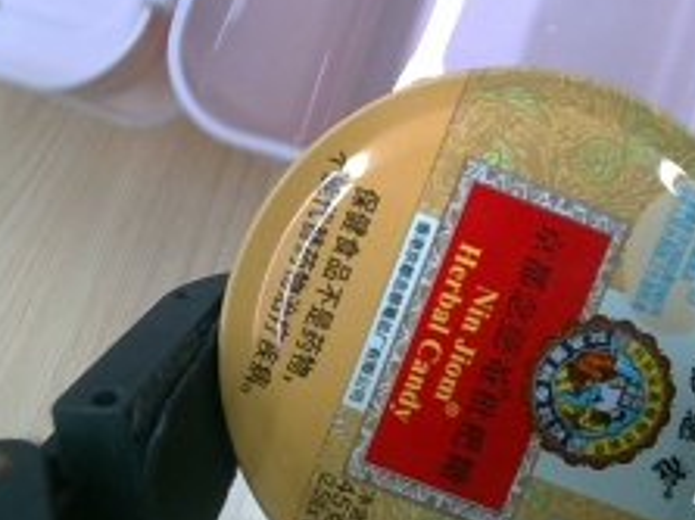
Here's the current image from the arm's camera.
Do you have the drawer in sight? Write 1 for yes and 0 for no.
0

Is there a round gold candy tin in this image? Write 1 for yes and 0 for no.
1

